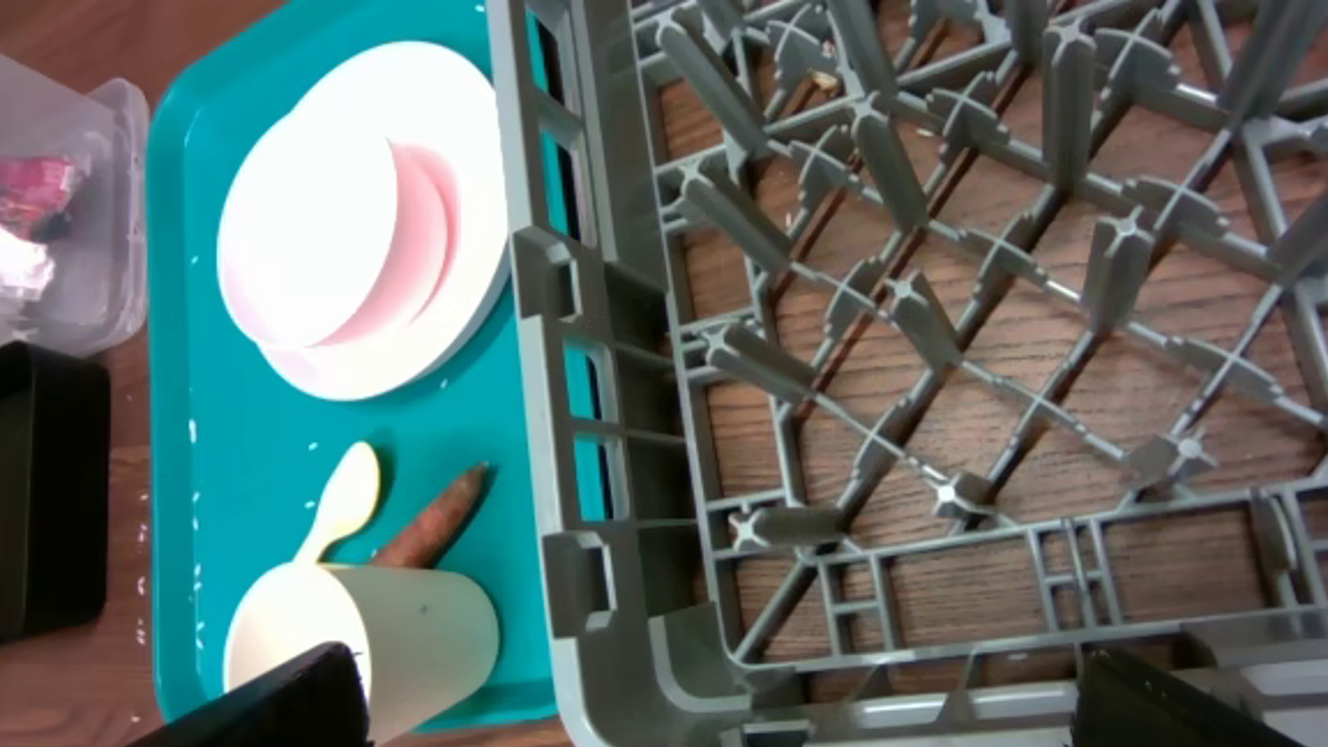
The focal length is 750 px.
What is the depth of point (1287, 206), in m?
0.232
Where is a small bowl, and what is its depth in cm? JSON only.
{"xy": [333, 238], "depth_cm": 33.0}
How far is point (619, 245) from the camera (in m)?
0.276
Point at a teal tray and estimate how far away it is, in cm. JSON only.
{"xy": [250, 441], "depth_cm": 42.2}
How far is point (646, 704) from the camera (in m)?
0.221
